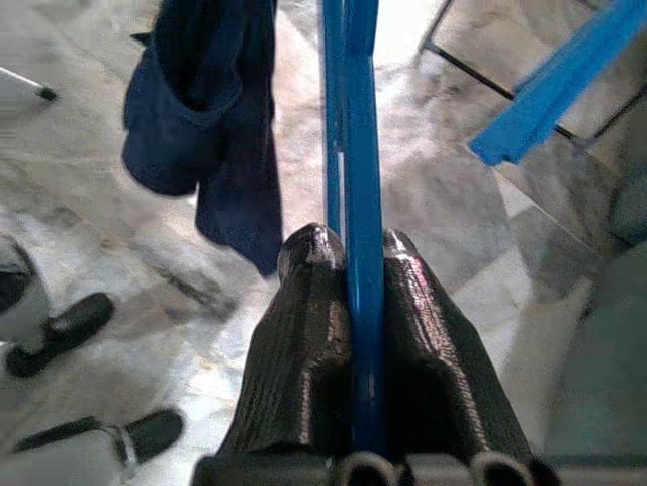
The distance between the camera and the surface at column 562, row 178 comes out to 107.0 cm.
Measured from the camera, the closer of the surface at column 493, row 315 and the surface at column 26, row 379 is the surface at column 26, row 379.
From the viewpoint of this photo, the surface at column 409, row 102 is 106.8 cm away.
The depth at the surface at column 171, row 297 is 76.0 cm.
The surface at column 561, row 273 is at a depth of 95.6 cm.
The distance between the camera and the surface at column 48, row 308 comes out to 52.1 cm.
